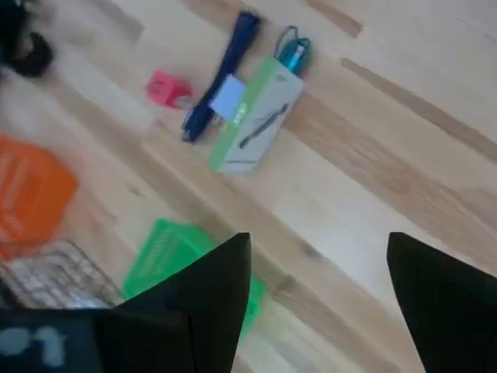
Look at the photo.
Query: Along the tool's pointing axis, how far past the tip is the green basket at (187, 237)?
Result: 234mm
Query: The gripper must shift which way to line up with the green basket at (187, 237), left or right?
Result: left
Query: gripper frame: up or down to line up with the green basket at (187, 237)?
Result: down
